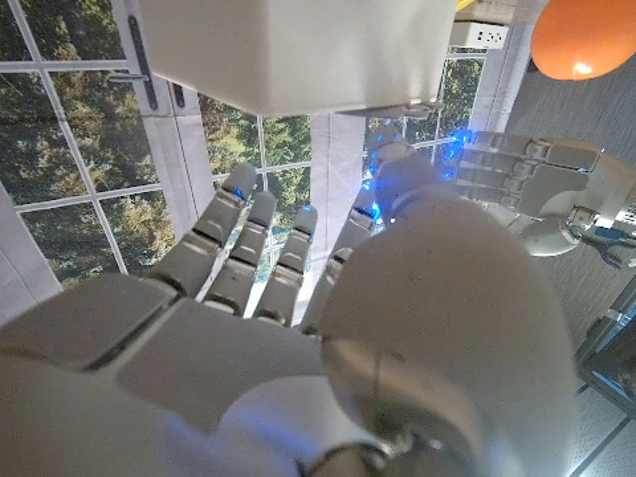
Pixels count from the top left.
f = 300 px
### Estimate the distance that separates the puzzle at <296, 53> and the surface at <436, 123>.
A) 8 in B) 16 in C) 34 in
C)

### If you measured straight from the surface at <139, 81> to the surface at <620, 286> with a ruler, what would you get?
A) 19 in B) 41 in C) 88 in D) 9 in
C)

### In terms of distance to the camera, which is greater: the puzzle at <296, 53> or the surface at <456, 76>?
A) the puzzle at <296, 53> B) the surface at <456, 76>
B)

### From where the camera sits, does the surface at <268, 176> lie nearer than the surface at <436, 123>?
A) No B) Yes
B)

### distance from camera to the surface at <620, 286>?
A) 121 in B) 33 in C) 17 in D) 63 in
D)

### What's the distance to the surface at <329, 186> from the camera position?
A) 30 in B) 19 in
A)

### is the surface at <553, 85> nearer to camera compared to the surface at <139, 81>
A) Yes B) No
B)

### What's the distance between the surface at <456, 76> and the surface at <329, 186>?
A) 18 in B) 8 in
A)

